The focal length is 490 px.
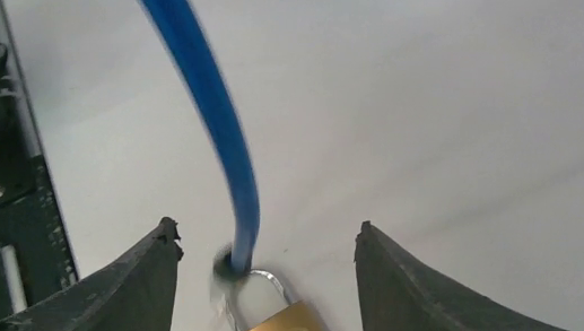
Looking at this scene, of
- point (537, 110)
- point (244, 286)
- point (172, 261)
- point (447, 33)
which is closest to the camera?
point (172, 261)

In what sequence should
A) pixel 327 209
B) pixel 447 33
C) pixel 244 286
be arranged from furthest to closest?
pixel 447 33, pixel 327 209, pixel 244 286

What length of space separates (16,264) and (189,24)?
41.4cm

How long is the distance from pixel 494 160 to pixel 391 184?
0.100 metres

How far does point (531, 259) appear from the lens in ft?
1.375

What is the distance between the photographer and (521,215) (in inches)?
17.23

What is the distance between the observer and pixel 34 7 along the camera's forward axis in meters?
0.613

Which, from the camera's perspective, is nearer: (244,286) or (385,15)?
(244,286)

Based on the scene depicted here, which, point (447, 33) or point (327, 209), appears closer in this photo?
point (327, 209)

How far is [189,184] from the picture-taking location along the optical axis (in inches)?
18.80

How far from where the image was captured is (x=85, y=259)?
0.449 metres

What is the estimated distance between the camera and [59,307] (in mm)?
83

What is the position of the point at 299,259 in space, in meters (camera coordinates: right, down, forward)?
(0.007, 0.084, 0.434)

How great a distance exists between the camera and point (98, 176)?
0.490 m

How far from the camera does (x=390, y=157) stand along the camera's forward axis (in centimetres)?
47.5

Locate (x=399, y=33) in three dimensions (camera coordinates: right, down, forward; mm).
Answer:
(117, -145, 543)

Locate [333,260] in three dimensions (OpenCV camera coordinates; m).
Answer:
(0.037, 0.084, 0.432)

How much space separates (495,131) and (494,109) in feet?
0.086

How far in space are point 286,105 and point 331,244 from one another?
0.517 feet

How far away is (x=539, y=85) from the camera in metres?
0.499

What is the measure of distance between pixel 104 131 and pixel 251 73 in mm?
170

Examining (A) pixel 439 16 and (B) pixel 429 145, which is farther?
(A) pixel 439 16

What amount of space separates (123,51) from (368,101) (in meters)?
0.290
